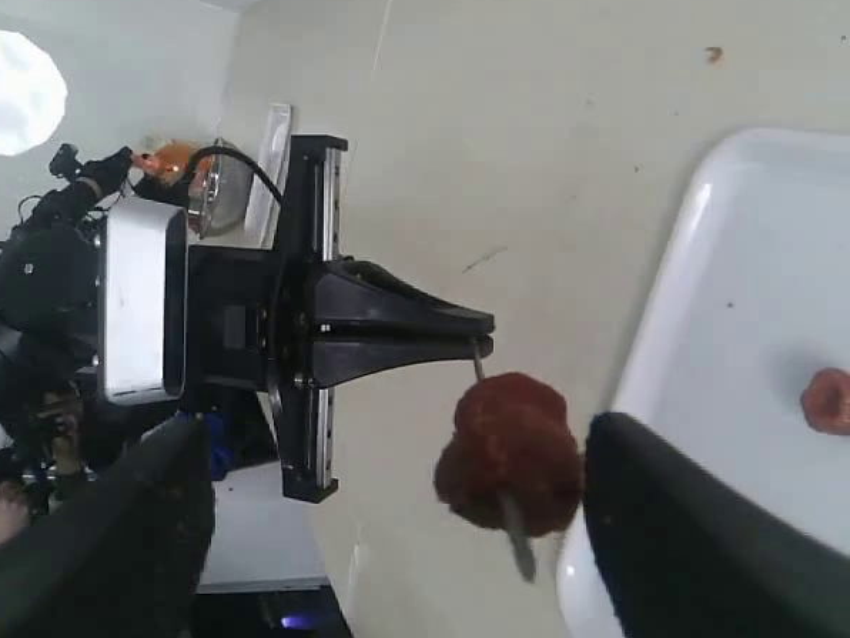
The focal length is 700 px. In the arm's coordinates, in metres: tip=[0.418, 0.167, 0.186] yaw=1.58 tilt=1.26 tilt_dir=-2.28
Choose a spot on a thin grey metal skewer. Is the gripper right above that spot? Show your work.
Thin grey metal skewer: pixel (512, 515)
Where the gripper would land: right of the picture
Gap right in the picture ≈ 0.010 m (measured parallel to the ground, though from here the point appears left of the landing spot)
Gap up in the picture ≈ -0.007 m
Picture right, in the arm's axes = (cos(yaw), sin(yaw)) = (cos(1.58), sin(1.58)) = (-0.009, 1.000)
Picture up, in the arm's axes = (-sin(yaw), cos(yaw)) = (-1.000, -0.009)
Move = gap right × picture right + gap up × picture up = 0.010 × (-0.009, 1.000) + (-0.007) × (-1.000, -0.009) = (0.007, 0.010) m
Target = tip + move = (0.418, 0.167) + (0.007, 0.010) = (0.425, 0.177) m
Distance to move = √(0.007² + 0.010²) = 0.012 m
Lined up (within 0.02 m)? 0.012 < 0.02, so yes
